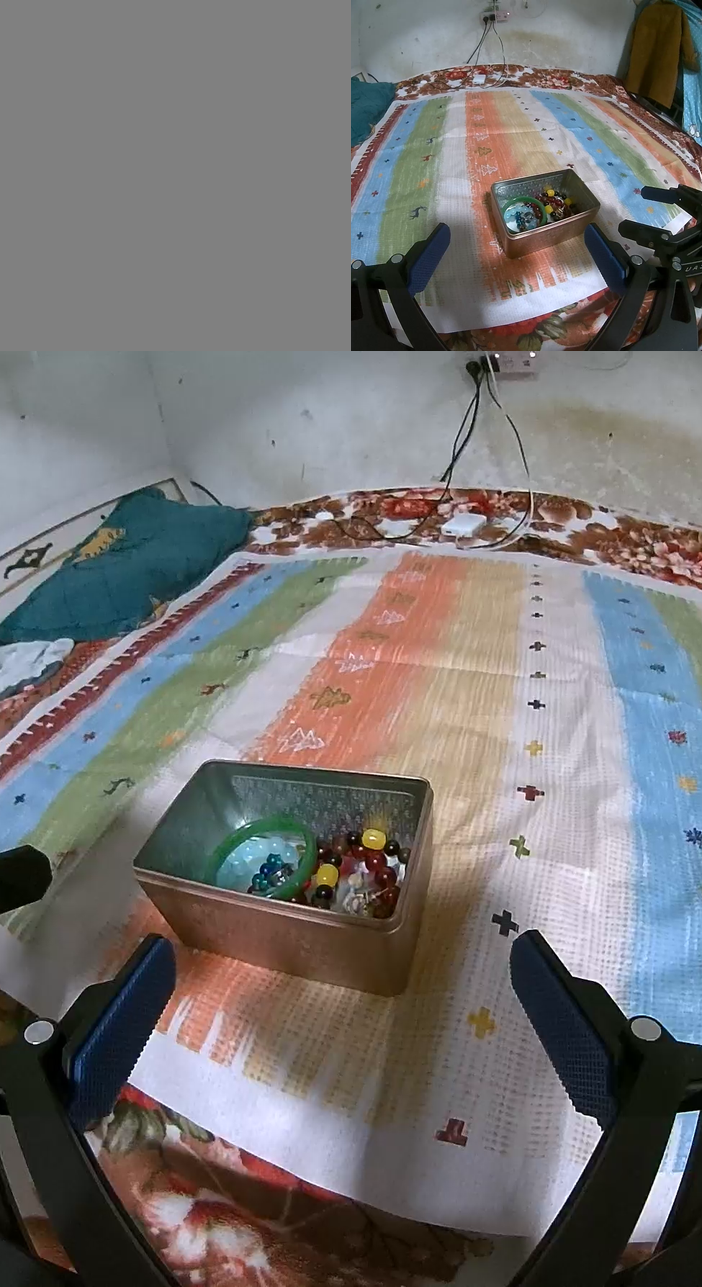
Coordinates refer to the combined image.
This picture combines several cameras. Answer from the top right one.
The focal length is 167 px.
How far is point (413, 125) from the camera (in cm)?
47.9
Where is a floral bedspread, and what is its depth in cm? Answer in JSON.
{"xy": [541, 76], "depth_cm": 91.4}
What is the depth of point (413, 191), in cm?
29.0
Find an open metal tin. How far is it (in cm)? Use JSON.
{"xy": [576, 224], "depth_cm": 21.8}
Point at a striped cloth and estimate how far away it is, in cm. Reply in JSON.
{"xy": [410, 173], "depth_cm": 32.4}
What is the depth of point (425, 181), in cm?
31.1
